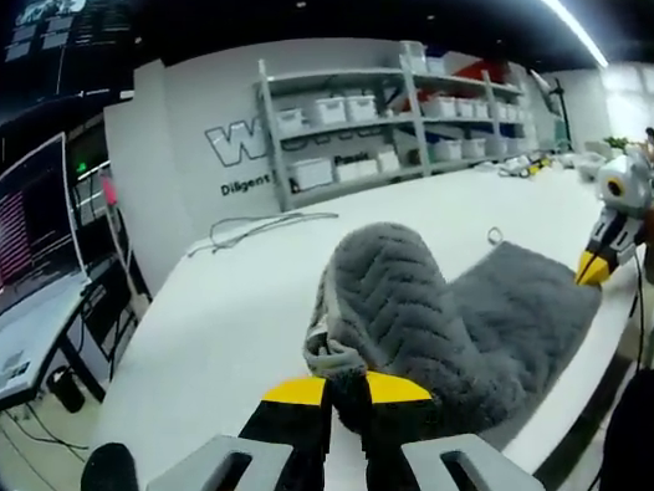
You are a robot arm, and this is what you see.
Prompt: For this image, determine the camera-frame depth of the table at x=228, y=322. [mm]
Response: 363 millimetres.

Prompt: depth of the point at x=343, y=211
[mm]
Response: 924 millimetres.

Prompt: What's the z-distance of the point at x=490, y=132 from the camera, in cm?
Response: 322.8 centimetres.

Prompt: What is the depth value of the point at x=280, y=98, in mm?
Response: 2532 millimetres.

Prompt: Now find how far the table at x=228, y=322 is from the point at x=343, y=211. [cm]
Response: 64.2 centimetres.

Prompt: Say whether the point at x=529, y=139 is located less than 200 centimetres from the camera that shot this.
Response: No.

